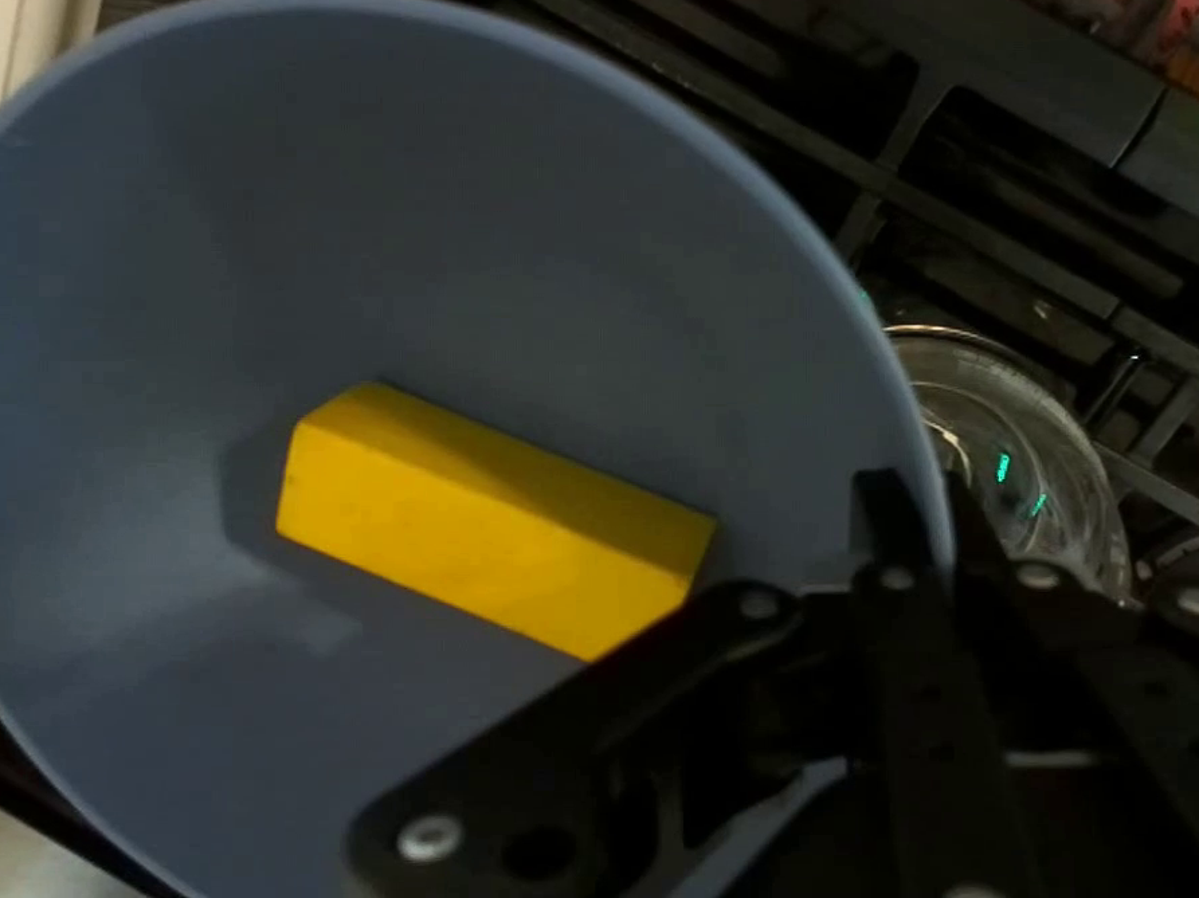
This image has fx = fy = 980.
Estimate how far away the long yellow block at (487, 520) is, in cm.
21.5
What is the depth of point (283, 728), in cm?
21.5
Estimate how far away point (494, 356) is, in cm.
22.1
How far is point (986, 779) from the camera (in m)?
0.08
